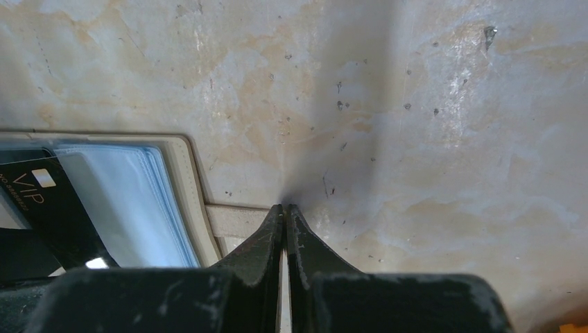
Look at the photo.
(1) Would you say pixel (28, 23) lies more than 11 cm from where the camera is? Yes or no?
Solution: yes
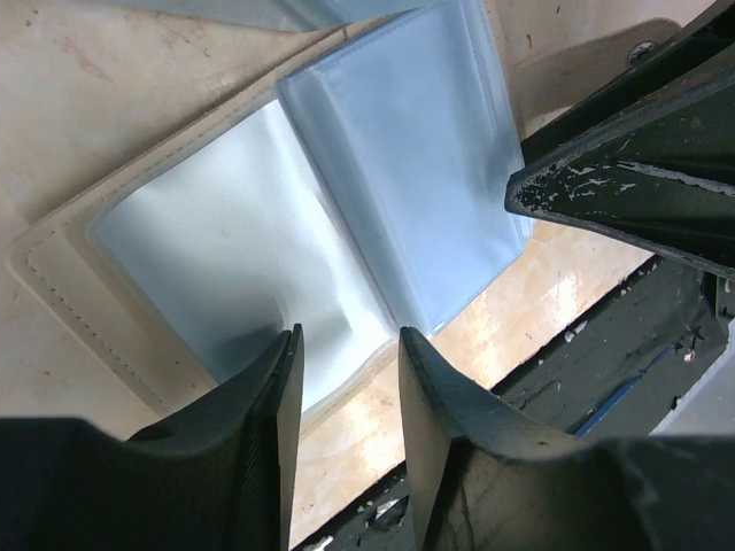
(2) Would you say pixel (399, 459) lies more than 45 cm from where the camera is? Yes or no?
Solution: no
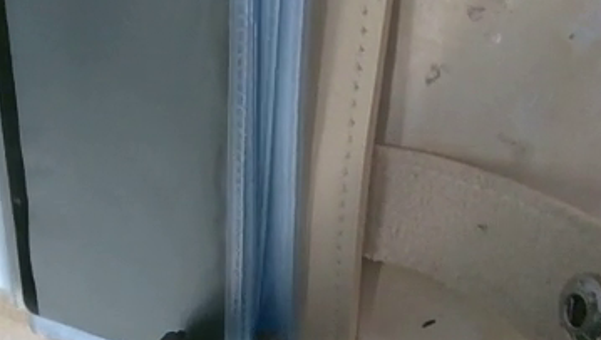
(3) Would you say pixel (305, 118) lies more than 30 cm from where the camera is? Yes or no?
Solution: no
